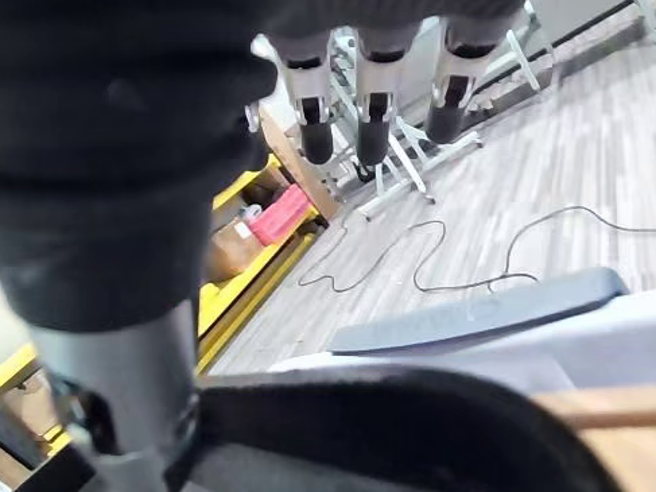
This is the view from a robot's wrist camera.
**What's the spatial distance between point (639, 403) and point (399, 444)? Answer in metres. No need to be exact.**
approx 0.05 m

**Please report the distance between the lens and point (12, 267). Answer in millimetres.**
59 mm.

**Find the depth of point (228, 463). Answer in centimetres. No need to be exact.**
The camera is 12 cm from point (228, 463).

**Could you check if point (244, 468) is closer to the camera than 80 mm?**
nope

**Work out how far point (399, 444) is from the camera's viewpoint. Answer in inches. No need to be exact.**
I'd estimate 3 in.

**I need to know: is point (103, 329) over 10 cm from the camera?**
nope

